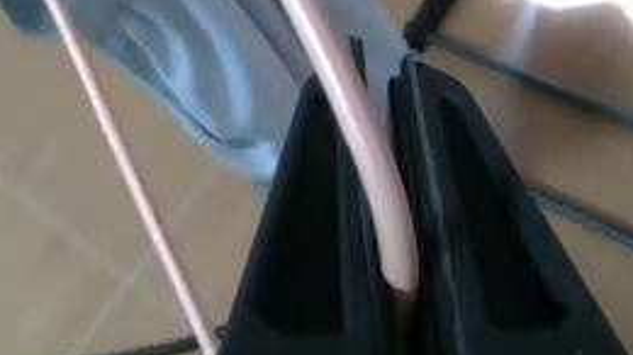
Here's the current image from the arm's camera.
Question: distance from camera to the spot at pixel (605,113), in m?
Answer: Roughly 1.09 m

Question: Camera distance of the spot at pixel (6,127), in m?
Answer: Roughly 1.34 m

Question: Depth of the spot at pixel (27,348) from the viewer, in m?
Answer: Roughly 1.20 m

Question: Is the spot at pixel (617,239) at a shallower depth than the spot at pixel (30,176)?
Answer: Yes

